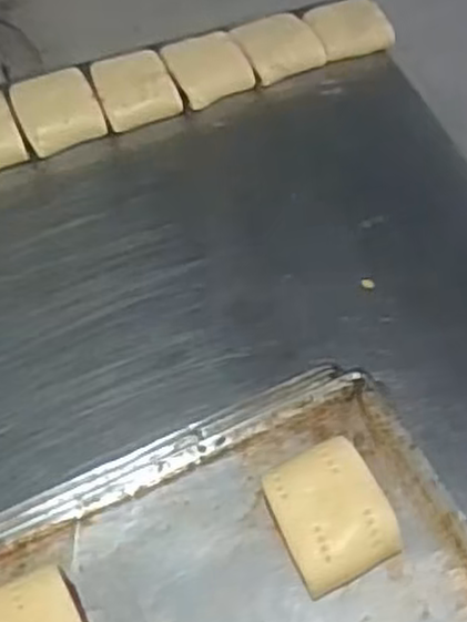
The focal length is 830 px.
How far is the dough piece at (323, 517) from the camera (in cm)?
48.6
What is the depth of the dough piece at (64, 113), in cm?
73.4
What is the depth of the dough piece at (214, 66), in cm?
75.9
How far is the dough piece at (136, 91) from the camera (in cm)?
74.5
